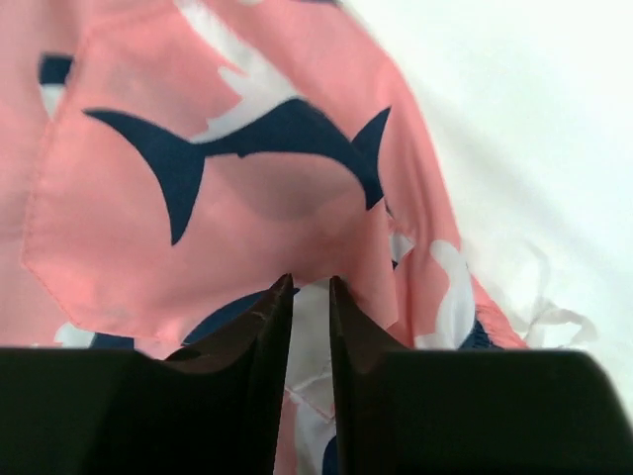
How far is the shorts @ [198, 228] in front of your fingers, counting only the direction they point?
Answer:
1.1 cm.
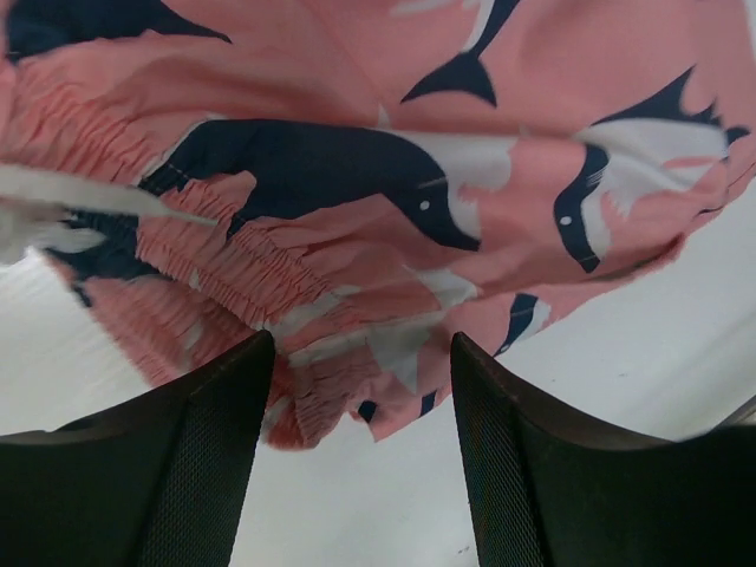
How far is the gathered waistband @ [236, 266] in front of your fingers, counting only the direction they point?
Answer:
1.5 cm.
